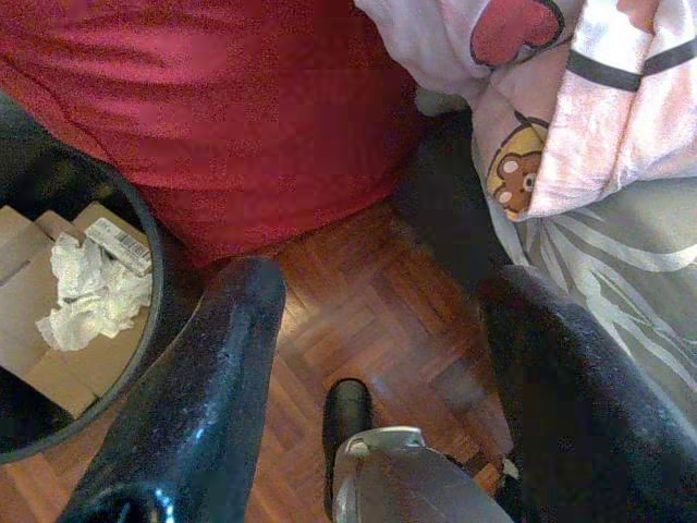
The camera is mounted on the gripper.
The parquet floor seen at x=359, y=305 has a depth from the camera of 67.3 cm.
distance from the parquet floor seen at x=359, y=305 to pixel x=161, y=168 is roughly 36.6 cm
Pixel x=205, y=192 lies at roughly 45.6 cm from the camera.
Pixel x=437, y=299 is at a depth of 68.1 cm.
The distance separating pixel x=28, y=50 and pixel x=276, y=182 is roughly 25.0 cm.
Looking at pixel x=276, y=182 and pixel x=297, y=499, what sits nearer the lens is pixel x=276, y=182.
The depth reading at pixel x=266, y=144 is 42.3 cm.
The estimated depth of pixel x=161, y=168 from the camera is 39.6 cm.
